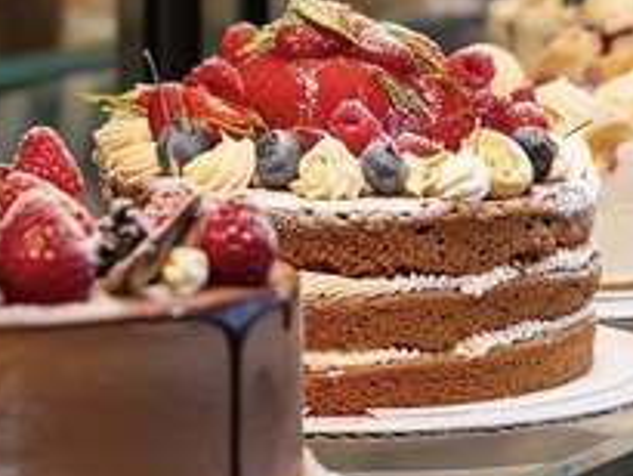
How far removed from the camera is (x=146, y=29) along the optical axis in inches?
141

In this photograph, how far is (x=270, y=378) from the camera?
2.27 meters

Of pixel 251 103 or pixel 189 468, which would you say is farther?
pixel 251 103

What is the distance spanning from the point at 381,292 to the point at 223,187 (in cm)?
15

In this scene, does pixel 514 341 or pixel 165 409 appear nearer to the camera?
pixel 165 409

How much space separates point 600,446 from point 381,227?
0.25 m

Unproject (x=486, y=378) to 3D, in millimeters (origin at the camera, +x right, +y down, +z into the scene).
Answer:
(140, 116, 2707)

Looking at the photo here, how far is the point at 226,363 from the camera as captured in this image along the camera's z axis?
2.23 m

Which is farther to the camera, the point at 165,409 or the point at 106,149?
the point at 106,149

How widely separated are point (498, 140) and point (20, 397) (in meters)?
0.67

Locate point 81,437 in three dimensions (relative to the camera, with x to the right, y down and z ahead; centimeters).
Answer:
(-15, 13, 219)

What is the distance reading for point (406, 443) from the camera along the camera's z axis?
2591 millimetres

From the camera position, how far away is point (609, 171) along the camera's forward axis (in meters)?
3.15

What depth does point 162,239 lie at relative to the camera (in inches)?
87.0

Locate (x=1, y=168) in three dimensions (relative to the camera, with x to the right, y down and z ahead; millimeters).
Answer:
(-238, -53, 2504)

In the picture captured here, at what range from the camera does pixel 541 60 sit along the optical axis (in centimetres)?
345

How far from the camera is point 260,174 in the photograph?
2643mm

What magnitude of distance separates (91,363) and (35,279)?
0.22ft

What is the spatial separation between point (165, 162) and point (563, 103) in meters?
0.56

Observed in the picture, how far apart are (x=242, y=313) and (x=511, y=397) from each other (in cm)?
54

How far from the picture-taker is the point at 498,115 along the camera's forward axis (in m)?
2.75
